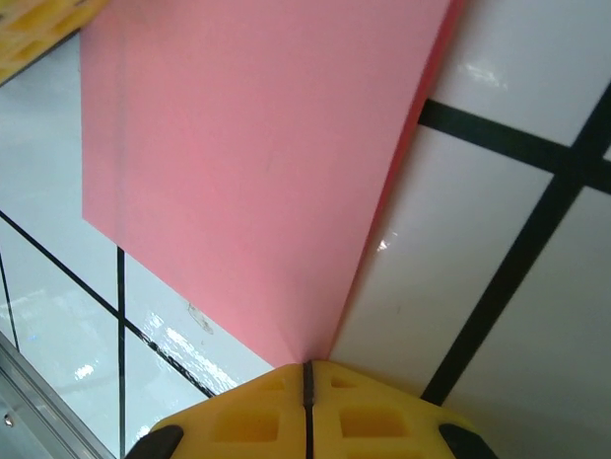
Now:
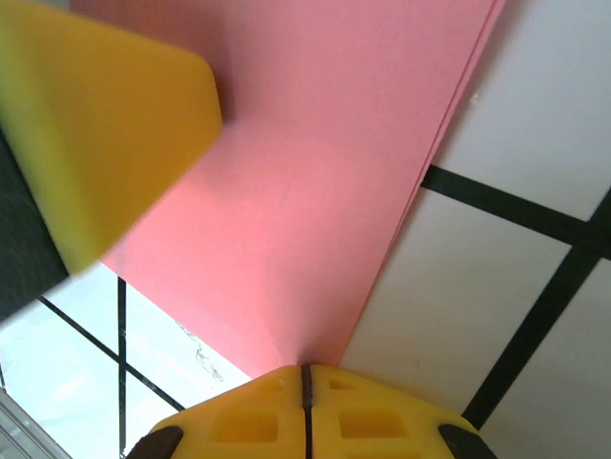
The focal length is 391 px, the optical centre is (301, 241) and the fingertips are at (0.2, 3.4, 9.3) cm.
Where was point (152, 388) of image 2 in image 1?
[149, 344]
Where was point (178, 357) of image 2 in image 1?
[173, 312]
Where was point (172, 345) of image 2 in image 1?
[168, 300]
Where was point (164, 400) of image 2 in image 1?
[161, 357]
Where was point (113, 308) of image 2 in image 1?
[113, 262]
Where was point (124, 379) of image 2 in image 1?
[123, 335]
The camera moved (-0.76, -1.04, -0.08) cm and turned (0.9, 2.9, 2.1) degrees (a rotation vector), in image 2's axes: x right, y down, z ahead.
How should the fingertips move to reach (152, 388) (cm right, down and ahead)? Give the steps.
In image 1: (149, 344)
Lens distortion: small
With the camera's turn undone = (149, 344) rotated by (-0.9, -2.9, -2.1) degrees = (129, 359)
Parallax in y = 359 - 388 = -29 px
Pixels from centre = 359 - 241 = 118 px
Depth = (focal length · move down - pixels from centre · move ahead) / parallax = (391 · (-1.04) - 118 · (-0.08)) / (-29) = (-406.64 - (-9.44)) / (-29) = -397.2 / (-29) = 13.7 cm
Right of the camera = (x - centre x) · depth / focal length = (152 - 301) · 13.7 / 391 = -5.2 cm
Down from the camera = (y - centre y) · depth / focal length = (388 - 241) · 13.7 / 391 = 5.2 cm
Offset = (right, down, depth) - fingertips = (-5.2, 5.2, 13.7) - (0.2, 3.4, 9.3) = (-5.4, 1.8, 4.4) cm
Between the fingers? no
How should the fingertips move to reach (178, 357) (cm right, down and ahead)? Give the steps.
In image 1: (173, 312)
Lens distortion: small
With the camera's turn undone = (173, 312) rotated by (-0.9, -2.9, -2.1) degrees = (153, 325)
Parallax in y = 325 - 357 = -32 px
Pixels from centre = 325 - 241 = 84 px
Depth = (focal length · move down - pixels from centre · move ahead) / parallax = (391 · (-1.04) - 84 · (-0.08)) / (-32) = (-406.64 - (-6.72)) / (-32) = -399.92 / (-32) = 12.5 cm
Right of the camera = (x - centre x) · depth / focal length = (178 - 301) · 12.5 / 391 = -3.9 cm
Down from the camera = (y - centre y) · depth / focal length = (357 - 241) · 12.5 / 391 = 3.7 cm
Offset = (right, down, depth) - fingertips = (-3.9, 3.7, 12.5) - (0.2, 3.4, 9.3) = (-4.1, 0.3, 3.2) cm
Between the fingers? no
